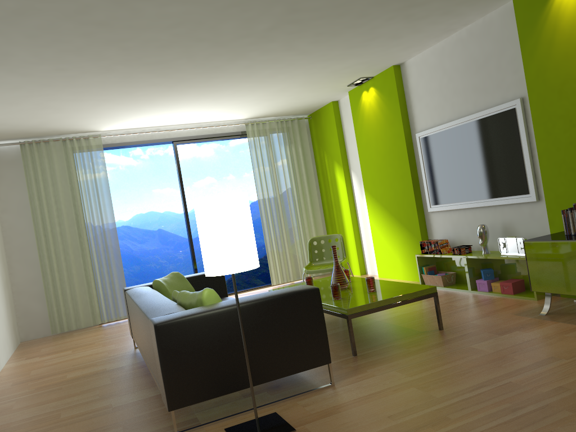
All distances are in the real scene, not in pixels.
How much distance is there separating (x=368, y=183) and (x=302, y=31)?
2.96 m

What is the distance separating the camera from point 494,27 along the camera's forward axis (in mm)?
4633

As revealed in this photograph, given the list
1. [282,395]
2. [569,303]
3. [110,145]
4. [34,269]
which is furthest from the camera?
[110,145]

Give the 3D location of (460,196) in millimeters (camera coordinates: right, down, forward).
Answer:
(1848, -214, 5346)

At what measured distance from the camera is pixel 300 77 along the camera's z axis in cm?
581

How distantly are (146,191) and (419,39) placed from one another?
9681 mm

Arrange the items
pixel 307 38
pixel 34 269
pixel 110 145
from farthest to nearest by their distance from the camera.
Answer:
pixel 110 145, pixel 34 269, pixel 307 38

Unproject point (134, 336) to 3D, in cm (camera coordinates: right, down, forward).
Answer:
(-139, 109, 451)

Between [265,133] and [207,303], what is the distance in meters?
5.13

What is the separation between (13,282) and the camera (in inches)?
257

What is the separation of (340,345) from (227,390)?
136 cm

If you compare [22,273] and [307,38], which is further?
[22,273]

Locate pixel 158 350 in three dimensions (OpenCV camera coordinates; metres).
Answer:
(-0.70, 0.72, 2.69)

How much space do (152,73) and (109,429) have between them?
3.23 m

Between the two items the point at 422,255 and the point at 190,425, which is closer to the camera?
the point at 190,425

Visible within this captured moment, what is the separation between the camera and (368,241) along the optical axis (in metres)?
7.30

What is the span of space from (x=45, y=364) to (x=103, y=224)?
91.6 inches

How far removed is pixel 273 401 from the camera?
2947mm

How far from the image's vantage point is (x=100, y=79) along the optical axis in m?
4.72

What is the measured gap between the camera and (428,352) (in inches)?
135

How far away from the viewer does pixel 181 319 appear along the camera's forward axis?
2.75 meters

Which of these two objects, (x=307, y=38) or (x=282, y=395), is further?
(x=307, y=38)

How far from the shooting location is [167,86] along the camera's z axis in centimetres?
529
